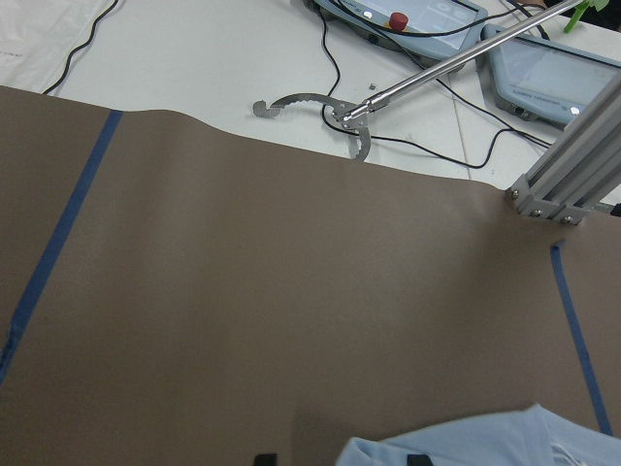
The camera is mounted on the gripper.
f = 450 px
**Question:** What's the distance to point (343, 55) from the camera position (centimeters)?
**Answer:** Looks like 70 centimeters.

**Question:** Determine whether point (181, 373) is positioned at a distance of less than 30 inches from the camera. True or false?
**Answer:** True.

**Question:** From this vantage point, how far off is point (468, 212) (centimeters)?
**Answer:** 41 centimeters or so.

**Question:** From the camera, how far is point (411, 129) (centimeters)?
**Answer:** 63 centimeters, roughly.

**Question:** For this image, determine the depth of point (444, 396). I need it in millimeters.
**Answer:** About 305 millimeters from the camera.

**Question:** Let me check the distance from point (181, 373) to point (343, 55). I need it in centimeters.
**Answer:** Around 58 centimeters, point to point.

